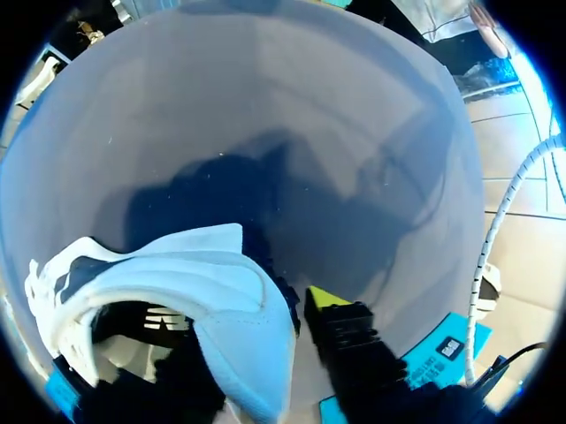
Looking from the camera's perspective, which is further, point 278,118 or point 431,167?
point 431,167

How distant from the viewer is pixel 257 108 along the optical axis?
140 millimetres

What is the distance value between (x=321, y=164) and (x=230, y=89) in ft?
0.350

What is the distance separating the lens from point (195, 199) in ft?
0.439

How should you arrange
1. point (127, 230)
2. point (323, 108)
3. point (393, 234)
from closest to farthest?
point (127, 230) < point (323, 108) < point (393, 234)

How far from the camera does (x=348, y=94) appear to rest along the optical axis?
0.160 metres

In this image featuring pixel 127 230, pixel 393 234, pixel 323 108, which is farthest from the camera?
pixel 393 234

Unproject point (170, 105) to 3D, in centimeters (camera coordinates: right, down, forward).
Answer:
(-9.8, -9.7, 12.1)

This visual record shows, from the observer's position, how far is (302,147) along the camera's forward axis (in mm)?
152

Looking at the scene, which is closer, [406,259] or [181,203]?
[181,203]

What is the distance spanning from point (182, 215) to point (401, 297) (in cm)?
27.0

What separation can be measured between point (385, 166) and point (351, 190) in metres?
0.055

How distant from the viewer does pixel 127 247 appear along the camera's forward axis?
120 millimetres

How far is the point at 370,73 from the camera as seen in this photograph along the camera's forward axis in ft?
0.550

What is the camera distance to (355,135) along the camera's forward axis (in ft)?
0.536

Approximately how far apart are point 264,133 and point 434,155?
0.253m

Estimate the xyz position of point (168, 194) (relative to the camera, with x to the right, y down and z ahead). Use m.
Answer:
(-0.089, -0.017, 0.128)

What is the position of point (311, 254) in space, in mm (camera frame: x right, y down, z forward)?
(26, 33, 159)

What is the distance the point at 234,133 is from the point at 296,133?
5.2 centimetres

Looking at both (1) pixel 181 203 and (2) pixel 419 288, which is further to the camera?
(2) pixel 419 288

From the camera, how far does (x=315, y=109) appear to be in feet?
0.500

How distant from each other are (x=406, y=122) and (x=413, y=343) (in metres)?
0.376

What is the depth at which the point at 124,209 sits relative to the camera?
0.118m
